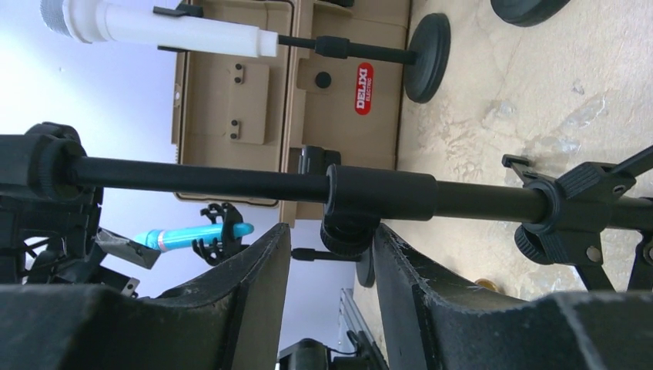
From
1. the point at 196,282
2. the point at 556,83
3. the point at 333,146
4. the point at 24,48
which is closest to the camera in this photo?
the point at 196,282

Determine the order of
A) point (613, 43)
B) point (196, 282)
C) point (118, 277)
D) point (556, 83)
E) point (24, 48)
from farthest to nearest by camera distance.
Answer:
point (24, 48) → point (118, 277) → point (556, 83) → point (613, 43) → point (196, 282)

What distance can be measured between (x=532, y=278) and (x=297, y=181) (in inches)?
7.71

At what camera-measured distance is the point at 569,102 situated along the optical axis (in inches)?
8.25

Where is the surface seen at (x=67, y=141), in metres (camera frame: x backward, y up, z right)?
(-0.112, 0.016, -0.090)

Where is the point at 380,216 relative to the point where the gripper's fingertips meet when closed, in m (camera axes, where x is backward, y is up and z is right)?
(0.023, 0.016, 0.020)

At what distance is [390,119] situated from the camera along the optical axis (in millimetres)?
522

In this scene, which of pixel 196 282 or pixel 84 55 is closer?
pixel 196 282

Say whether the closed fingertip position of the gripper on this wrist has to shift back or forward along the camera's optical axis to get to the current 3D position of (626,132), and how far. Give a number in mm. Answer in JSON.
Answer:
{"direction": "forward", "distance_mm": 24}

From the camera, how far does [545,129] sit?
0.749ft

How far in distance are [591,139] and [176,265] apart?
82.4 centimetres

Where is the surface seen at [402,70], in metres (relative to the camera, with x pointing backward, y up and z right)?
(-0.521, 0.186, 0.109)

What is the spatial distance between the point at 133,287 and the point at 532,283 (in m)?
0.390

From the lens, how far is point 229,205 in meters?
0.560

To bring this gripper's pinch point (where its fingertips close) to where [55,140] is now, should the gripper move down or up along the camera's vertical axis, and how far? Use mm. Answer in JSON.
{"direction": "up", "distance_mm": 42}

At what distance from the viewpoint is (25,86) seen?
2.375 feet

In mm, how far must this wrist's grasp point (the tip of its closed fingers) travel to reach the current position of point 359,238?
21

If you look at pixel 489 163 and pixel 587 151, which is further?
pixel 489 163

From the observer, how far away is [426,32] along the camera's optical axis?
1.333ft

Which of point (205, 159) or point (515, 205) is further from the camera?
point (205, 159)

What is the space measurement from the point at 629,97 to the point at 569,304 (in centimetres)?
20.1

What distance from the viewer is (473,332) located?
43 millimetres

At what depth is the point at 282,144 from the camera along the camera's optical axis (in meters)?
0.738

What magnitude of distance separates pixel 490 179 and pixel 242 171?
23.4 centimetres

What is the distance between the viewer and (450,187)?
0.127 m

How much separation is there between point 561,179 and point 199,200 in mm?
700

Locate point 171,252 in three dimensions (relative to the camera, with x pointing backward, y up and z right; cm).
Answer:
(-78.8, -14.8, -38.2)
